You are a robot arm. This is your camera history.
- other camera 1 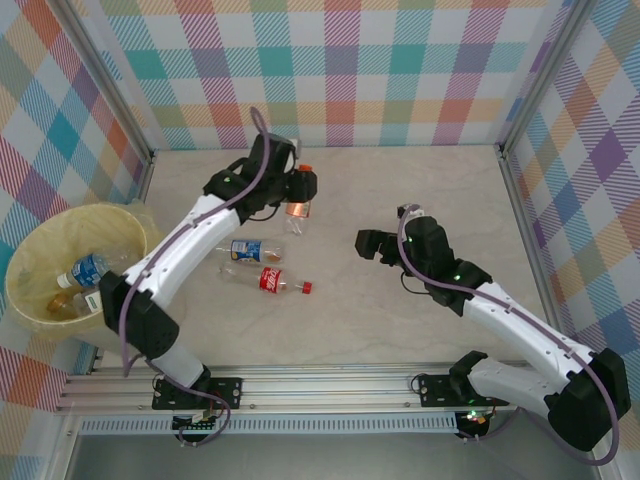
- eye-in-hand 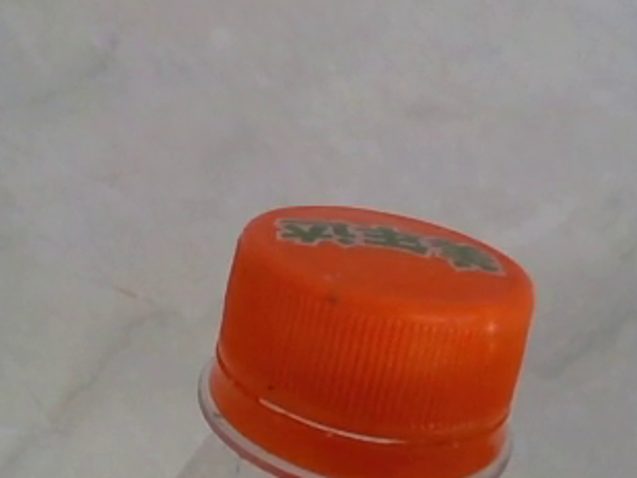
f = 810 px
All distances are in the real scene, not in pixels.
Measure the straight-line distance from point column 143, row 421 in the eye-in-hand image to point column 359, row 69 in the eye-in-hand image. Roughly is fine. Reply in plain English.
About 223mm.
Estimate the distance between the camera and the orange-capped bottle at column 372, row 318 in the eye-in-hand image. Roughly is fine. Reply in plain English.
Maybe 74mm.
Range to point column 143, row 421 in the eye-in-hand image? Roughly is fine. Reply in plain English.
It's 350mm away.
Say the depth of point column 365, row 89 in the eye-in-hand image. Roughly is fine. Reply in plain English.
I'd estimate 446mm.
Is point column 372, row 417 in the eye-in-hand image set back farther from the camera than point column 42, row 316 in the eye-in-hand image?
No
